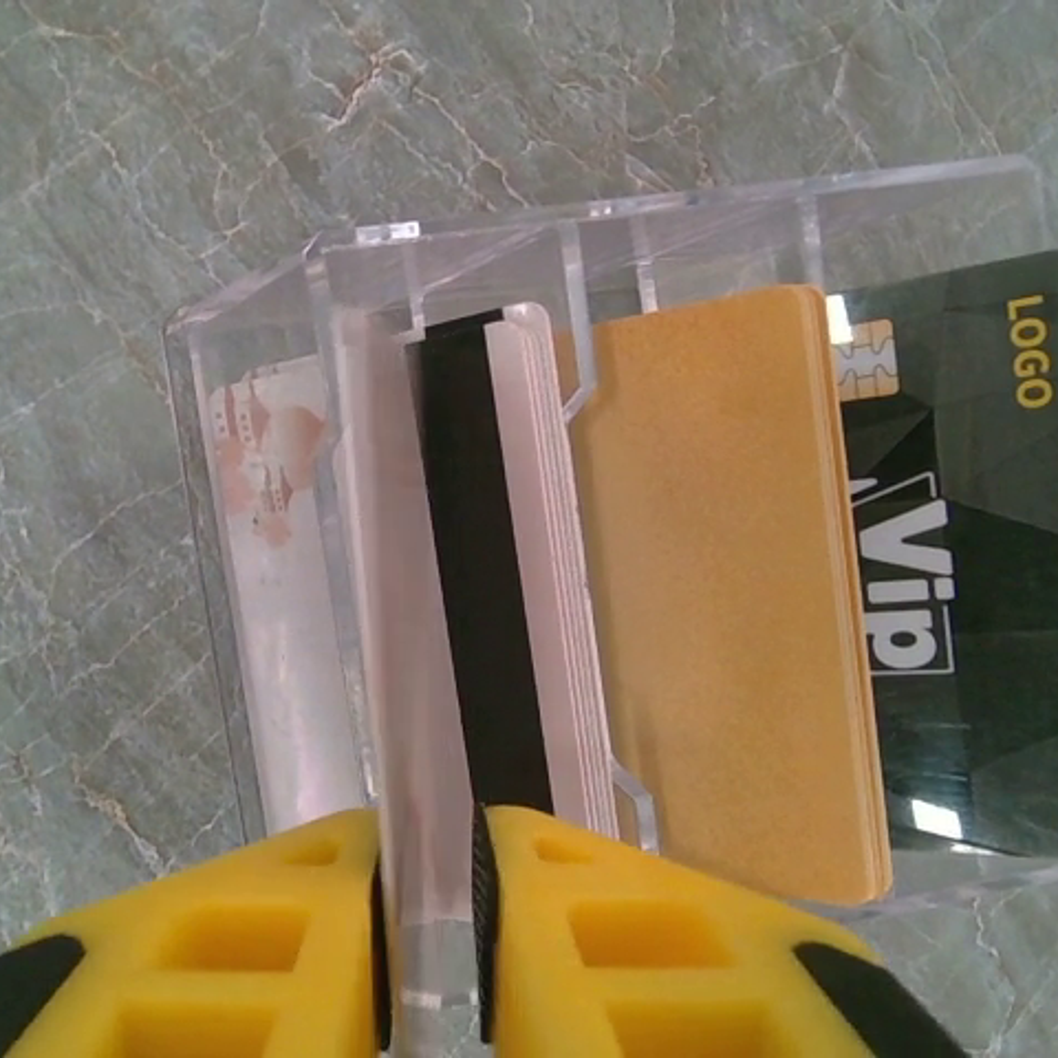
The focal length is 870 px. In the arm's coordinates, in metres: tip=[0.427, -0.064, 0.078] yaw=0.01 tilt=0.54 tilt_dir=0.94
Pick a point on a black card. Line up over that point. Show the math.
Black card: at (997, 571)
Where the gripper would land: (320, 725)
Error right in the image ~ 0.086 m
Error up in the image ~ 0.027 m
Image right, in the arm's axes = (cos(yaw), sin(yaw)) = (cos(0.01), sin(0.01)) = (1.000, 0.010)
Image up, in the arm's axes = (-sin(yaw), cos(yaw)) = (-0.010, 1.000)
Move = error right * image right + error up * image up = 0.086 * (1.000, 0.010) + 0.027 * (-0.010, 1.000) = (0.086, 0.028) m
New position = tip + move = (0.427, -0.064) + (0.086, 0.028) = (0.513, -0.036) m
Length of the move = sqrt(0.086**2 + 0.028**2) = 0.090 m
Lined up before moving (within 0.02 m)? 0.090 >= 0.02, so no
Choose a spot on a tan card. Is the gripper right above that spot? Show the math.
Tan card: at (721, 596)
Where the gripper would land: (320, 725)
Error right in the image ~ 0.045 m
Error up in the image ~ 0.025 m
Image right, in the arm's axes = (cos(yaw), sin(yaw)) = (cos(0.01), sin(0.01)) = (1.000, 0.010)
Image up, in the arm's axes = (-sin(yaw), cos(yaw)) = (-0.010, 1.000)
Move = error right * image right + error up * image up = 0.045 * (1.000, 0.010) + 0.025 * (-0.010, 1.000) = (0.045, 0.025) m
New position = tip + move = (0.427, -0.064) + (0.045, 0.025) = (0.472, -0.039) m
Length of the move = sqrt(0.045**2 + 0.025**2) = 0.051 m
Lined up (within 0.02 m)? 0.051 >= 0.02, so no
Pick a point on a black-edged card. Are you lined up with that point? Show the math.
Black-edged card: at (479, 571)
Where the gripper would land: (320, 725)
Error right in the image ~ 0.013 m
Error up in the image ~ 0.029 m
Image right, in the arm's axes = (cos(yaw), sin(yaw)) = (cos(0.01), sin(0.01)) = (1.000, 0.010)
Image up, in the arm's axes = (-sin(yaw), cos(yaw)) = (-0.010, 1.000)
Move = error right * image right + error up * image up = 0.013 * (1.000, 0.010) + 0.029 * (-0.010, 1.000) = (0.013, 0.029) m
New position = tip + move = (0.427, -0.064) + (0.013, 0.029) = (0.440, -0.035) m
Length of the move = sqrt(0.013**2 + 0.029**2) = 0.032 m
Lined up (within 0.02 m)? 0.032 >= 0.02, so no
